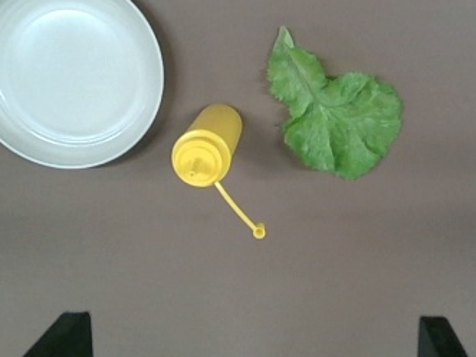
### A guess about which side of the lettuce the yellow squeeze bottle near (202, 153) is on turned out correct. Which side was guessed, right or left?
left

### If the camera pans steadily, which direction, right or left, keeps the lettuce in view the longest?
right

